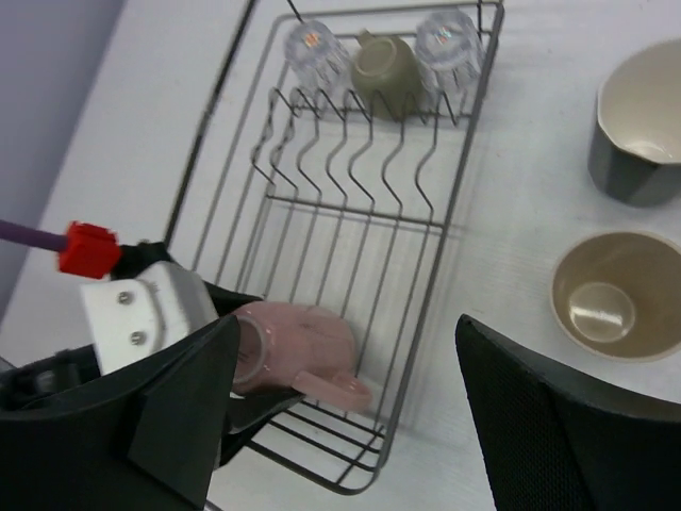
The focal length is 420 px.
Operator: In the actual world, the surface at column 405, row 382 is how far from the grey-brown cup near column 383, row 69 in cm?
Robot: approximately 27.5 centimeters
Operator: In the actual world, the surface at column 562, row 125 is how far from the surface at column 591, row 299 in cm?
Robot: approximately 15.8 centimeters
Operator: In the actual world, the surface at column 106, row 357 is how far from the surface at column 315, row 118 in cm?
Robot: approximately 37.8 centimeters
